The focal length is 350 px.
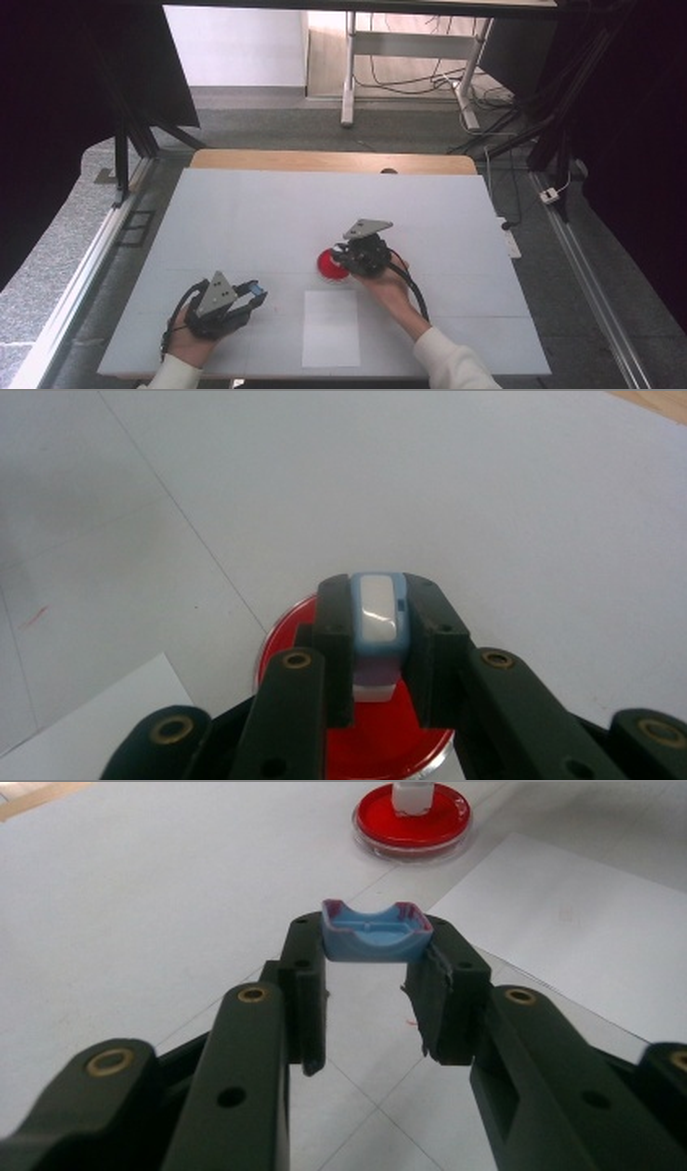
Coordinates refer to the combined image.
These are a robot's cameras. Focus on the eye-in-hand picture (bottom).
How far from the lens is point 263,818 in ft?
0.89

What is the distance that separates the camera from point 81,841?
27.1cm

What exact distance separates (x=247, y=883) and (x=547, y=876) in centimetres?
18.6

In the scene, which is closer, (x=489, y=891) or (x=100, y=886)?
(x=489, y=891)

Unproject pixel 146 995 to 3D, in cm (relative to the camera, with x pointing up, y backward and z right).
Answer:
(-0.9, -18.1, -10.2)

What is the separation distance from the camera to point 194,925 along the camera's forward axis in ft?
0.68

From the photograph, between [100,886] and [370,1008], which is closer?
[370,1008]

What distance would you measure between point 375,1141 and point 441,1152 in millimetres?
25

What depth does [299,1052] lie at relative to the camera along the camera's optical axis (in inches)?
3.35

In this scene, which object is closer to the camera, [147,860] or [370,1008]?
[370,1008]

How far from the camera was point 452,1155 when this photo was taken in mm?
129

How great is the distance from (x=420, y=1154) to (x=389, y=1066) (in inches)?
1.39

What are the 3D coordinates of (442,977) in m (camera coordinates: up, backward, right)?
(0.000, -0.084, 0.024)

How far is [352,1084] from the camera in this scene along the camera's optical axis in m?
0.15

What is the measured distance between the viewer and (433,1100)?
141 millimetres

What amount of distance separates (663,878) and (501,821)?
101 millimetres

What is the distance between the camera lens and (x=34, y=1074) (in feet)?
0.52

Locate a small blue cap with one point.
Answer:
(375, 931)
